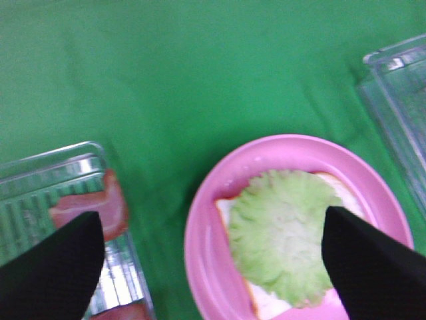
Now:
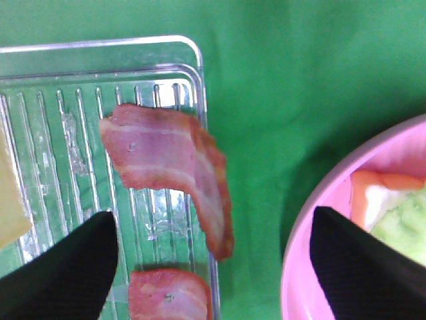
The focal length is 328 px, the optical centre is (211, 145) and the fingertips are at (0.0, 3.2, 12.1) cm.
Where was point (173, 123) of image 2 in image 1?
[98, 199]
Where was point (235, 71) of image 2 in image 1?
[129, 162]
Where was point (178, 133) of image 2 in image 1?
[102, 203]
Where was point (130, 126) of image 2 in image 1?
[70, 208]
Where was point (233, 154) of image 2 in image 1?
[141, 211]
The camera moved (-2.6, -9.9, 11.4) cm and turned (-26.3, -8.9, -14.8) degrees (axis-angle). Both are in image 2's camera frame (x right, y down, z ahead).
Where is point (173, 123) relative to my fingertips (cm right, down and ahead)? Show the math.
Match in image 1: (98, 199)
Lens distortion: small
Without the rotation = (98, 199) rotated by (26.3, 8.9, 14.8) degrees = (159, 22)
Parallax in y = 22 - 123 = -101 px
Pixels from centre = 22 - 145 = -123 px
Depth = (focal length * move down - pixels from centre * move ahead) / parallax = (328 * (-9.9) - (-123) * 11.4) / (-101) = (-3247.2 - (-1402.2)) / (-101) = -1845 / (-101) = 18.3 cm
Right of the camera = (x - centre x) * depth / focal length = (173 - 211) * 18.3 / 328 = -2.1 cm
Down from the camera = (y - centre y) * depth / focal length = (123 - 145) * 18.3 / 328 = -1.2 cm
Offset = (right, down, depth) - fingertips = (-2.1, -1.2, 18.3) - (0.0, 3.2, 12.1) = (-2.1, -4.4, 6.2) cm
Is that point where the fingertips would close? no
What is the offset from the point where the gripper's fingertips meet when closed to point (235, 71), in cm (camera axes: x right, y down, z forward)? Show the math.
Match in image 1: (129, 162)
Lens distortion: small
Without the rotation = (129, 162) rotated by (26.3, 8.9, 14.8) degrees = (195, -11)
Parallax in y = -11 - 71 = -82 px
Pixels from centre = -11 - 145 = -156 px
Depth = (focal length * move down - pixels from centre * move ahead) / parallax = (328 * (-9.9) - (-156) * 11.4) / (-82) = (-3247.2 - (-1778.4)) / (-82) = -1468.8 / (-82) = 17.9 cm
Right of the camera = (x - centre x) * depth / focal length = (235 - 211) * 17.9 / 328 = 1.3 cm
Down from the camera = (y - centre y) * depth / focal length = (71 - 145) * 17.9 / 328 = -4.0 cm
Offset = (right, down, depth) - fingertips = (1.3, -4.0, 17.9) - (0.0, 3.2, 12.1) = (1.3, -7.2, 5.8) cm
Is that point where the fingertips would close? no
